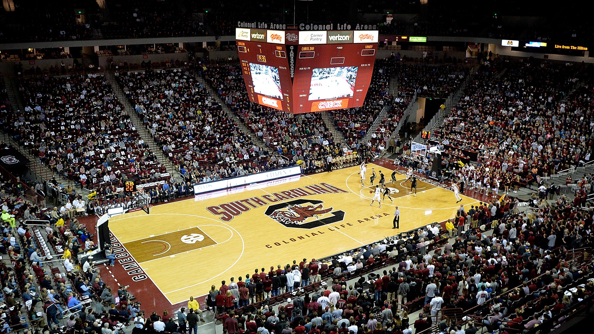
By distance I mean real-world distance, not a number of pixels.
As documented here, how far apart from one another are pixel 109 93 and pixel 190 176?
11274 millimetres

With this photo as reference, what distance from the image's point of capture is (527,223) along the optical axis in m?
23.1

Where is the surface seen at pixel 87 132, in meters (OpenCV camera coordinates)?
(-14.14, -2.30, 34.62)

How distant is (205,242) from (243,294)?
25.3 ft

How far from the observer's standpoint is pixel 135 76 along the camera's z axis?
41.6m

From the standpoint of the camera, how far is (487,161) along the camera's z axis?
3434cm

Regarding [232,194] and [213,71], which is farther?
[213,71]

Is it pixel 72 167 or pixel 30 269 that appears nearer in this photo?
pixel 30 269

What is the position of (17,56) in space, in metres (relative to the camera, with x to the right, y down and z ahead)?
(-22.00, -8.73, 40.38)

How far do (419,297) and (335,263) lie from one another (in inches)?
141

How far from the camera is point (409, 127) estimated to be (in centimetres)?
4400

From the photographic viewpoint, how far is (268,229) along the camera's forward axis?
26.8 m

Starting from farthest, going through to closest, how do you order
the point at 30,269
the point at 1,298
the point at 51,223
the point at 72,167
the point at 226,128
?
the point at 226,128
the point at 72,167
the point at 51,223
the point at 30,269
the point at 1,298

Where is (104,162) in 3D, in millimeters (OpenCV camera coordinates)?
(-12214, -312, 32625)

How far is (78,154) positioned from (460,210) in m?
23.3

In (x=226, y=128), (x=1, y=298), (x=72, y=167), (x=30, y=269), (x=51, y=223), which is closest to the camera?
(x=1, y=298)

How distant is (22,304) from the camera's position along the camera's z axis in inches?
687

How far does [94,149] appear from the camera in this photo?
33.4 m

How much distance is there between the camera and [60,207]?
28.2 m

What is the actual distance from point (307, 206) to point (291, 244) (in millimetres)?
5460

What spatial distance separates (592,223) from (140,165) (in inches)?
1010

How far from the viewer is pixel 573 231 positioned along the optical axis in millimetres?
21156
